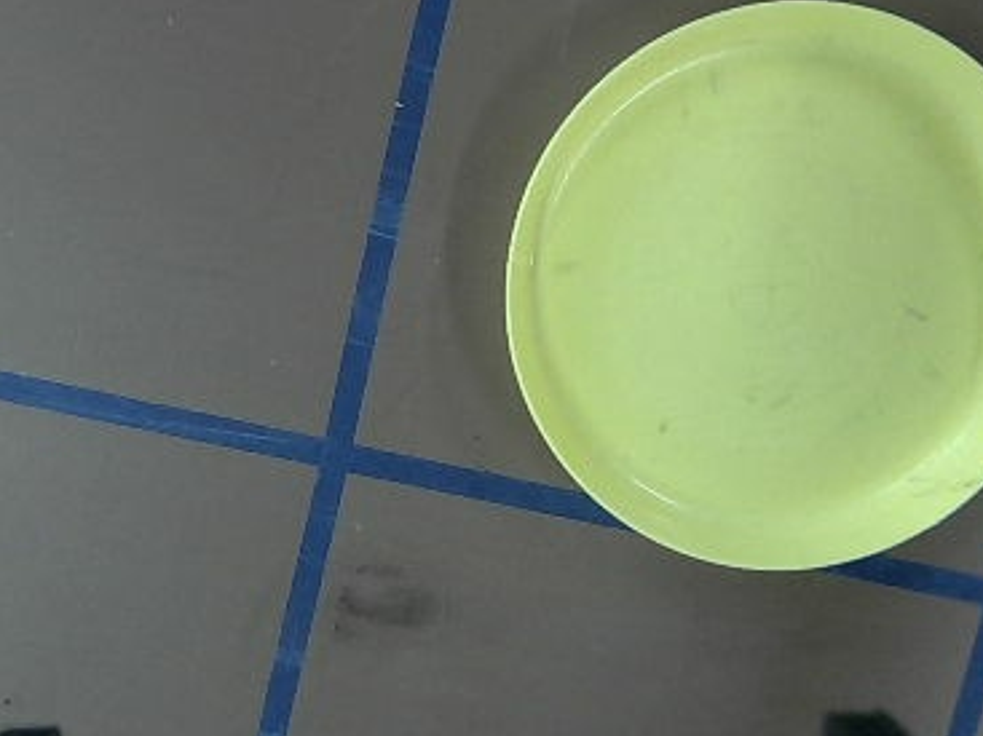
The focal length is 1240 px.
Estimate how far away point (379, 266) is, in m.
0.41
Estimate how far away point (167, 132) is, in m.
0.41
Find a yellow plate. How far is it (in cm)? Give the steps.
Pixel: (791, 258)
Edge pixels: (790, 1), (790, 566)
Size in pixels = 566 − 1 = 565 px
Physical size ≈ 18.5 cm
Distance = focal length × physical size / size in pixels = 1240 × 18.5 / 565 = 40.6 cm
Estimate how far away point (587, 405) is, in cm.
41.3
